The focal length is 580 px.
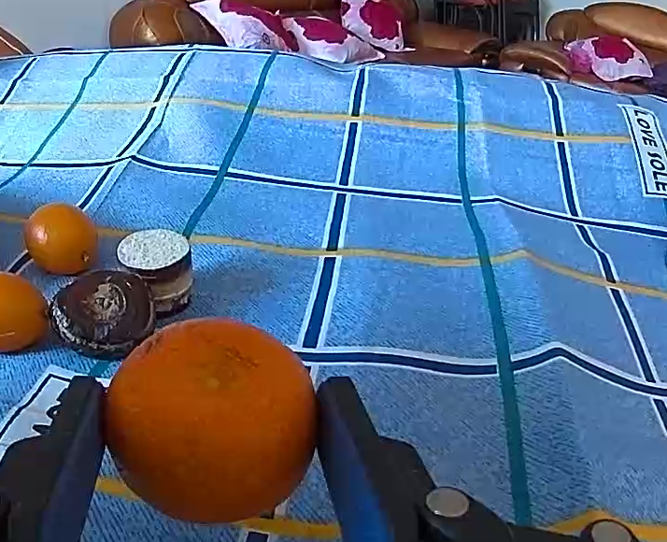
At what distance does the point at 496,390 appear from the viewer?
0.208 meters

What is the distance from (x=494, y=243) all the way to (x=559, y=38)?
362.0cm

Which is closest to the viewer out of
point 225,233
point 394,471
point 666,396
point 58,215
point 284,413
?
point 394,471

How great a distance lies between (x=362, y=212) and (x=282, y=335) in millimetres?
120

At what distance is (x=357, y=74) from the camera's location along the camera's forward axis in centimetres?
43.4

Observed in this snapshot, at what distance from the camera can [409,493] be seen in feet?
0.267

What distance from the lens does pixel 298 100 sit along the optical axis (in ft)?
1.380

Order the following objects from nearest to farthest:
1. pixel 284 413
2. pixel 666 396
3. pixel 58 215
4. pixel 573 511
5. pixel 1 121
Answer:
pixel 284 413 → pixel 573 511 → pixel 666 396 → pixel 58 215 → pixel 1 121

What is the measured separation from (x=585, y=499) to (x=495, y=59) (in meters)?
3.510

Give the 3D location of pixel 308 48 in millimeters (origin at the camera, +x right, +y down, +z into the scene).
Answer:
(-83, -982, 2413)

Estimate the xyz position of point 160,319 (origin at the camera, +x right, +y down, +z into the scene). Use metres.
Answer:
(-0.074, 0.021, 0.239)

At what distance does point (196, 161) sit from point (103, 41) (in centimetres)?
246.5

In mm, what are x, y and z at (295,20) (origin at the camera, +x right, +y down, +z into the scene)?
(-142, -1177, 2526)

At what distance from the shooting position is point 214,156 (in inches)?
14.61

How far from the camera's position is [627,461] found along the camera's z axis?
6.67 inches

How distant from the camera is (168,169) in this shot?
0.358 m

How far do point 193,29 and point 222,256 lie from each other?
2306 mm

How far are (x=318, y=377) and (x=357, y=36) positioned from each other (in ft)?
9.097

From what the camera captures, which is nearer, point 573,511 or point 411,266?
point 573,511

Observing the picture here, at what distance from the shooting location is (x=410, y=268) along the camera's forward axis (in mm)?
280

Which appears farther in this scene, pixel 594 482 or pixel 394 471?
pixel 594 482

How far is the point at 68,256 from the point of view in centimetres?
25.3

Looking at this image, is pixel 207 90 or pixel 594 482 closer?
pixel 594 482
